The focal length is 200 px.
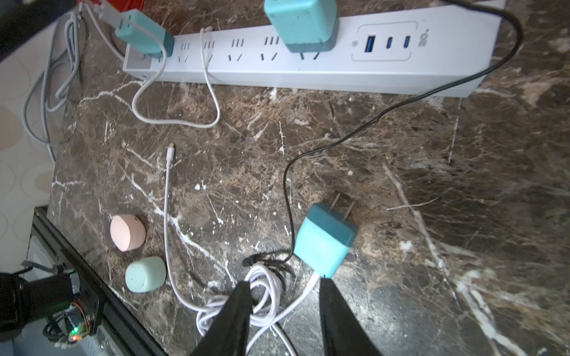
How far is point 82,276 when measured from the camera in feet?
1.218

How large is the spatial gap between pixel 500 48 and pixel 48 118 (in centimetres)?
82.5

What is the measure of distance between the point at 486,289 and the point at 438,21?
16.9 centimetres

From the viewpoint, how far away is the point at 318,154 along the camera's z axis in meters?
0.192

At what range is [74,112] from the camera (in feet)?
1.499

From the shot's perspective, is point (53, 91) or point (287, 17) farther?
point (53, 91)

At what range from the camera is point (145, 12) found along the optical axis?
34.4cm

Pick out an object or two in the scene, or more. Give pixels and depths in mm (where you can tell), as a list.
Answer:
- black cable (379, 115)
- loose teal charger (325, 239): 157 mm

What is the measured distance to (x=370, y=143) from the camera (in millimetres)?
172

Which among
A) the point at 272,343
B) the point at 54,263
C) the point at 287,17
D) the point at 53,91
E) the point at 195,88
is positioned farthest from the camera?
the point at 53,91

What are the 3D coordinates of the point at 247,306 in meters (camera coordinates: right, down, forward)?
(-0.016, 0.054, 0.089)

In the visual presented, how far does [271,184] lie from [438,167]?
14.5cm

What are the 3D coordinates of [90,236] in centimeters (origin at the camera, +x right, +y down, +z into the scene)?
(-37.8, 10.9, 38.9)

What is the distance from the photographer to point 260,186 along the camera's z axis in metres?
0.219

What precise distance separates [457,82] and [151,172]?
37.0 centimetres

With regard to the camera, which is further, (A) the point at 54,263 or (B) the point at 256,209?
(A) the point at 54,263

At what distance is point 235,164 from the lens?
237 millimetres

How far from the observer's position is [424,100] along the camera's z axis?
157mm
